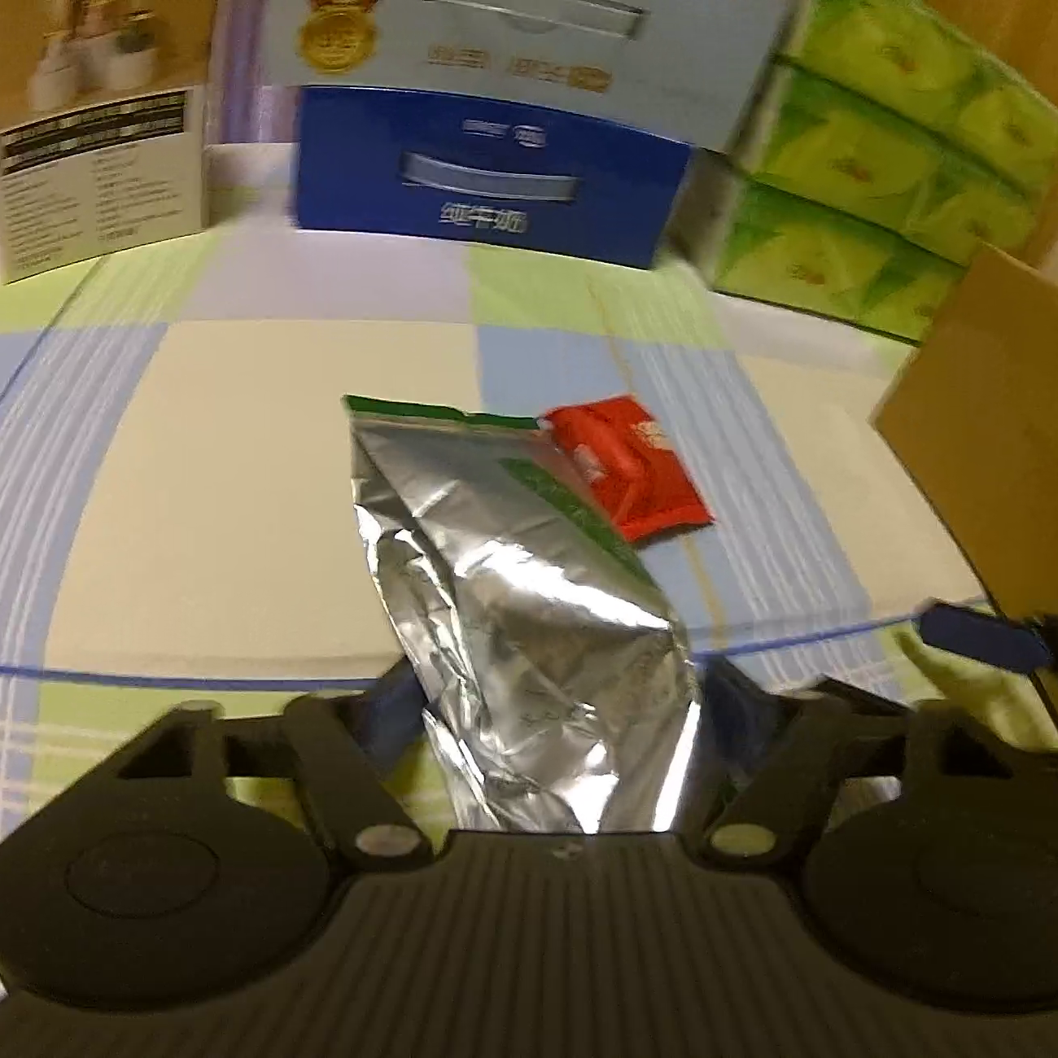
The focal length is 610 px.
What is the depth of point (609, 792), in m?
0.12
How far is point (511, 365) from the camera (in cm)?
26.1
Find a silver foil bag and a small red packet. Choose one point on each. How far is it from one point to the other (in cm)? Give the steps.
Silver foil bag: at (522, 602), depth ≈ 13.4 cm
Small red packet: at (628, 464), depth ≈ 21.0 cm
Difference across the image ≈ 4.9 cm
Depth difference = 21.0 - 13.4 = 7.6 cm
Total distance = √(difference across the image² + depth difference²) = √(4.9² + 7.6²) = 9.0 cm
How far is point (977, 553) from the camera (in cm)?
25.6
